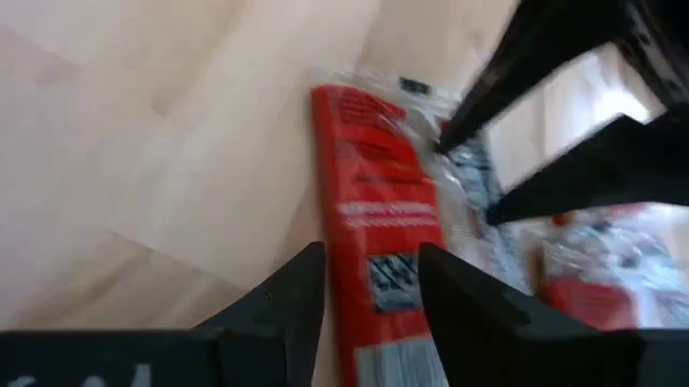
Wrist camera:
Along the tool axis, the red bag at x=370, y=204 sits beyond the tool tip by 0.4 in.
